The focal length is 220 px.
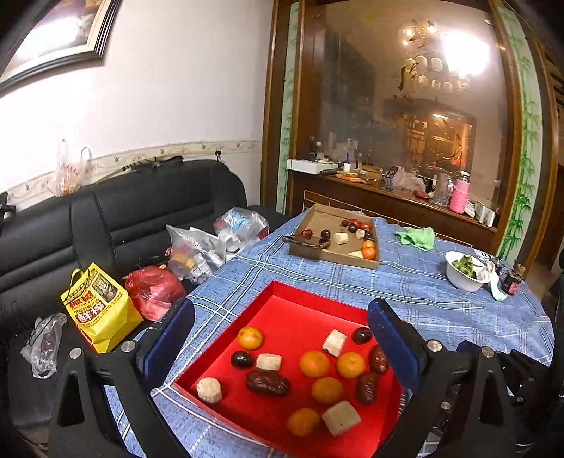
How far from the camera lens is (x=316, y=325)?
313 mm

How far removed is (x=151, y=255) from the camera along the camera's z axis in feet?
2.903

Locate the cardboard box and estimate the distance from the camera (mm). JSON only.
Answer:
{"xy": [317, 217], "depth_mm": 721}

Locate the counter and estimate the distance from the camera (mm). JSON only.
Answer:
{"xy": [423, 282], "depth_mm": 398}

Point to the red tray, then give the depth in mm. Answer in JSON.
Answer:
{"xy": [282, 299], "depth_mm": 361}

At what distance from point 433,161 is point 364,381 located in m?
1.107

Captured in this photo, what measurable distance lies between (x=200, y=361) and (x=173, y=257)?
75.9cm

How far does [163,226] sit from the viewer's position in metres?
0.971

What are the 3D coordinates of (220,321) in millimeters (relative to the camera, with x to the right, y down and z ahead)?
(-91, 126, 299)

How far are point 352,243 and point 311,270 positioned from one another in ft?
0.615

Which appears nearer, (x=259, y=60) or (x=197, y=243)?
(x=197, y=243)

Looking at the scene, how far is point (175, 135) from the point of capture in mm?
1111

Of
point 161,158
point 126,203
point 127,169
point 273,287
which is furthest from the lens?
point 161,158

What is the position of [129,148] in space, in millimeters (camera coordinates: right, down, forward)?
(-848, -498, 919)

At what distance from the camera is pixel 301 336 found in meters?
0.290

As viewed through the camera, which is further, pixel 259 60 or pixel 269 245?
pixel 259 60

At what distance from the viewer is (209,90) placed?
1.152 m

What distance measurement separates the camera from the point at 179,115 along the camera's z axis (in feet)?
3.538

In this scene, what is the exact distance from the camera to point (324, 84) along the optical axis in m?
1.121

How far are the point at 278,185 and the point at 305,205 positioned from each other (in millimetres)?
386
